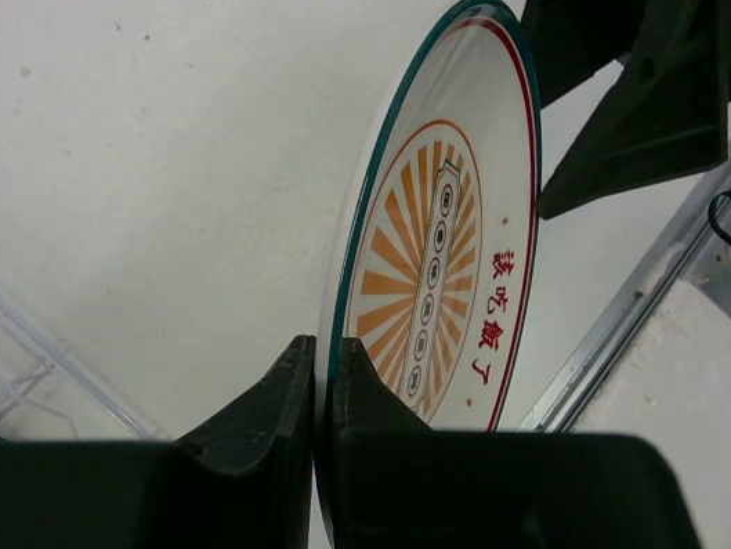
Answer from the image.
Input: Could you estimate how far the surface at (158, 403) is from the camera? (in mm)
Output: 431 millimetres
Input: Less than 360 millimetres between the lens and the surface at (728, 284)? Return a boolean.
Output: false
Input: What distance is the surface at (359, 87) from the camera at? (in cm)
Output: 51.7 centimetres
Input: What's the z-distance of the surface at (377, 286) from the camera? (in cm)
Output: 16.5 centimetres
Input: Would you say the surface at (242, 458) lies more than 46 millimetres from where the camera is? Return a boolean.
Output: true
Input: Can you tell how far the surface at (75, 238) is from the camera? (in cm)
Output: 44.3 centimetres
